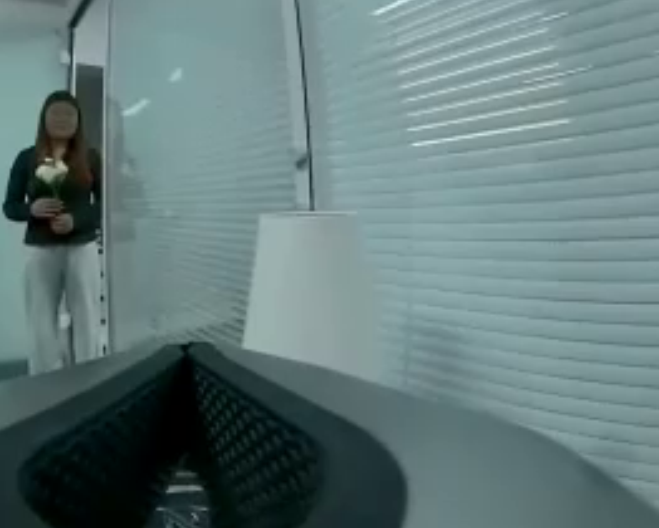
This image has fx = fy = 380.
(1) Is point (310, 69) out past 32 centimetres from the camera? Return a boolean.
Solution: True
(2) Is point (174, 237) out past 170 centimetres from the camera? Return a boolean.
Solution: False
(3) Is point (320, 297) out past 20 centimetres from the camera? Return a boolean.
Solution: True
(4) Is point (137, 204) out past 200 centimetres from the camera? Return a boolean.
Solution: False
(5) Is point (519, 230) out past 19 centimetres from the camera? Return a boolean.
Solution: True
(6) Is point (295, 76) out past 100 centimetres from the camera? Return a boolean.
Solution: False
